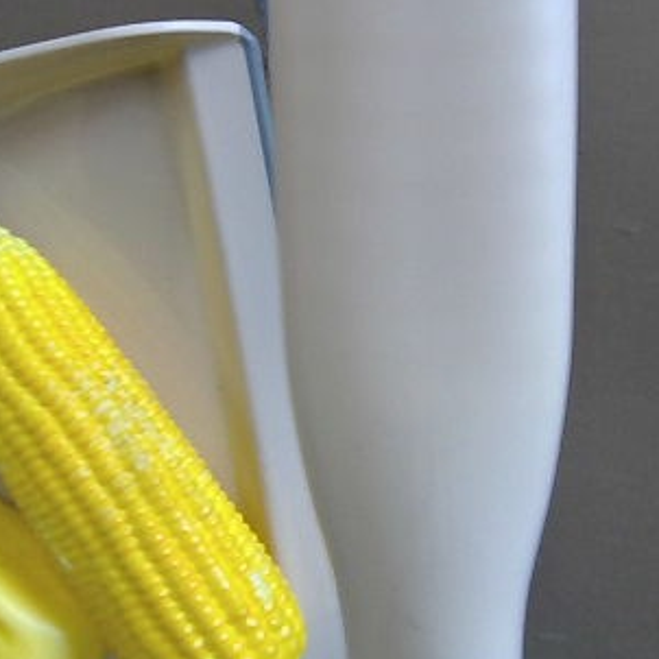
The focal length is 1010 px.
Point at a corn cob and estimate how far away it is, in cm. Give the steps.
Position in the image: (186, 594)
Opposite edges: (15, 498), (156, 398)
Size in the image = √((156 − 15)² + (498 − 398)²) = 173 px
Physical size ≈ 4.9 cm
Depth = focal length × physical size ÷ size in the image = 1010 × 4.9 ÷ 173 = 28.6 cm
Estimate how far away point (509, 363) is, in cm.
10.8
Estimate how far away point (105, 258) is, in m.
0.333
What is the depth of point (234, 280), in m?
0.326
